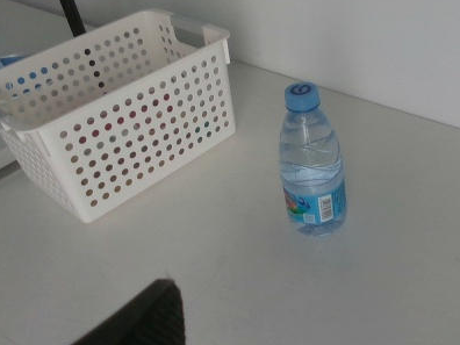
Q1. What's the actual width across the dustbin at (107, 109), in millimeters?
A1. 262 mm

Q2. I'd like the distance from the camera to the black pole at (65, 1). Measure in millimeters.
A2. 769 mm

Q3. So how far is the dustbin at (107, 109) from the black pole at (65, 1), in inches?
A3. 12.7 in

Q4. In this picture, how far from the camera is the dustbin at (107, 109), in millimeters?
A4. 545 mm

